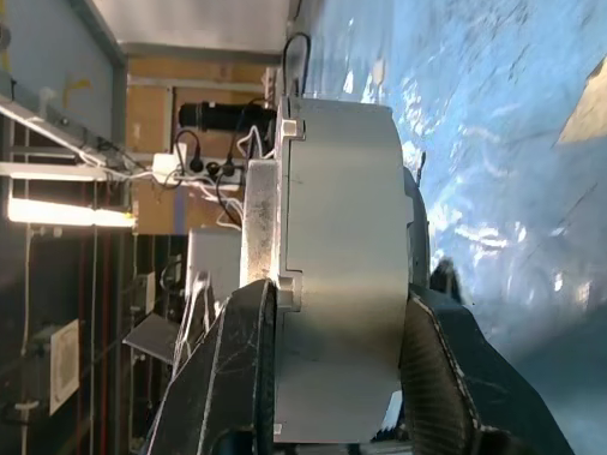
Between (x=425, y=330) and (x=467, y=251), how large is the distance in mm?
131

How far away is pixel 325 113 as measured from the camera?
0.110 m

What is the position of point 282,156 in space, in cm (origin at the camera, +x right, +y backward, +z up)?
(-0.4, -9.7, 1.4)

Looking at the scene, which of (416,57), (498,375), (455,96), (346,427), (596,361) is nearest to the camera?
(498,375)

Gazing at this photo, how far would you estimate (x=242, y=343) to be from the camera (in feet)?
0.235

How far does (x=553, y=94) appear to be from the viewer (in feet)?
0.504

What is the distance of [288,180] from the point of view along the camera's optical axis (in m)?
0.095

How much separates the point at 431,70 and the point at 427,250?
0.552ft

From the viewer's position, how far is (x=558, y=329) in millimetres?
142

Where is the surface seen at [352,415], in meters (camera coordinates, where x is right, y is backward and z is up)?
(0.010, -0.098, -0.040)

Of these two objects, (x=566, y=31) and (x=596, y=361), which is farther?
(x=566, y=31)

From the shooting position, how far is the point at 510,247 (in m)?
0.169

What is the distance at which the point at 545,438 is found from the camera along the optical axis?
61 millimetres

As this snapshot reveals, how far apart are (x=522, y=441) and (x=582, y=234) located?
9.4 cm

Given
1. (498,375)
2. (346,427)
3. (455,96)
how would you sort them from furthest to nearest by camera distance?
(455,96) → (346,427) → (498,375)

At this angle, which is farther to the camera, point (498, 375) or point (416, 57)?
point (416, 57)

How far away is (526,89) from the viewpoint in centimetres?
16.9

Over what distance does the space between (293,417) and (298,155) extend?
0.055m

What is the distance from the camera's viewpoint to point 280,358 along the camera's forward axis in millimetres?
90

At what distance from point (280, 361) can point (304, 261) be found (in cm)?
2.0

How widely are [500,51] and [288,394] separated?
15.6cm

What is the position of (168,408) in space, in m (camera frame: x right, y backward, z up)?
(-0.019, -0.064, -0.025)

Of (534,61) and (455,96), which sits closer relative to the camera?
(534,61)
